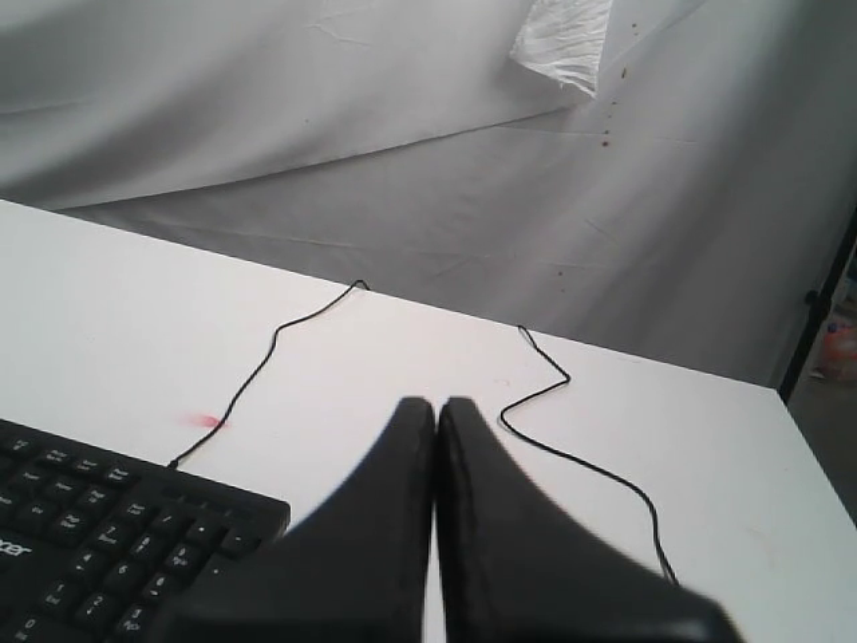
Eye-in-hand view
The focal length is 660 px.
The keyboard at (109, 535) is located 0.276 metres from the end effector's fingertips.
